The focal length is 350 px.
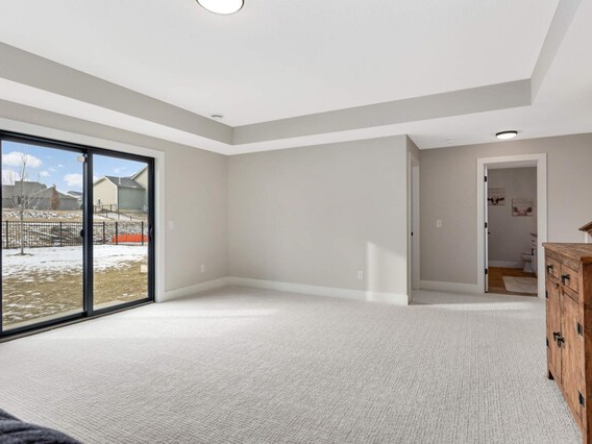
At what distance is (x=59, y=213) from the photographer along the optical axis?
399cm

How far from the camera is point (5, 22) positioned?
257cm

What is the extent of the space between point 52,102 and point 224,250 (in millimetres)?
3416

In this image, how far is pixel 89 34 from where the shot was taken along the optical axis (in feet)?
8.94

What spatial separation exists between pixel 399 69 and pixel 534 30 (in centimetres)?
108

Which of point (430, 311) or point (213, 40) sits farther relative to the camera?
point (430, 311)

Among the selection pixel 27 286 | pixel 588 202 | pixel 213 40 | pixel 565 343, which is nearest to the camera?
pixel 565 343

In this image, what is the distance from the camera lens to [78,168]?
418 cm

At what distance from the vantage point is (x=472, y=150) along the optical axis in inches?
211

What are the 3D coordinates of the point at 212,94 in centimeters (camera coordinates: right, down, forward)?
(-96, -146, 397)

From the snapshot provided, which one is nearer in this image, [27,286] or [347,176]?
[27,286]

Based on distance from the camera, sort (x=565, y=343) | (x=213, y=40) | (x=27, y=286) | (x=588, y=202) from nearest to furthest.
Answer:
1. (x=565, y=343)
2. (x=213, y=40)
3. (x=27, y=286)
4. (x=588, y=202)

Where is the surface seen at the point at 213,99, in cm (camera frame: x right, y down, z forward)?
(-98, -146, 415)

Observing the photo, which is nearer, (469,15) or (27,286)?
(469,15)

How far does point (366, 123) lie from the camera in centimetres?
437

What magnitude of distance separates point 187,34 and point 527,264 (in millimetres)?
7898

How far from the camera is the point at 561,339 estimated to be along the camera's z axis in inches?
85.2

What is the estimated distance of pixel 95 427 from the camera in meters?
2.05

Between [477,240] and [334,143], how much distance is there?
270 centimetres

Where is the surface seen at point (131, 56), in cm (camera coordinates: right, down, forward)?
(-144, -145, 307)

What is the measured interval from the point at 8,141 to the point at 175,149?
2.01 metres

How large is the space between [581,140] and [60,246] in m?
6.77

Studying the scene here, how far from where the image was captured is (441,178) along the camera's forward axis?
5.59 meters
